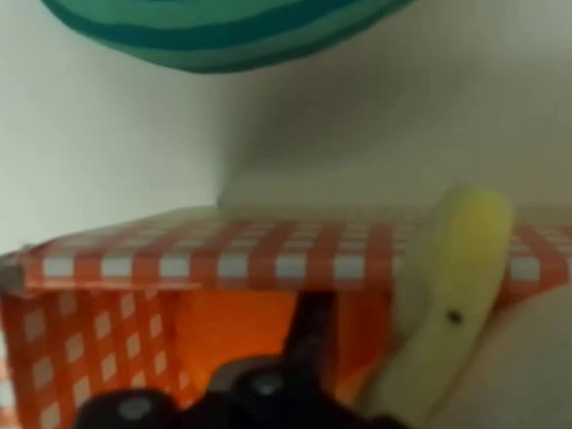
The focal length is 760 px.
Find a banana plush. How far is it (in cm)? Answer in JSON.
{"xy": [454, 262], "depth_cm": 13.4}
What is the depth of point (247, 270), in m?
0.14
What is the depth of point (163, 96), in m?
0.23
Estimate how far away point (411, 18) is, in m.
0.22
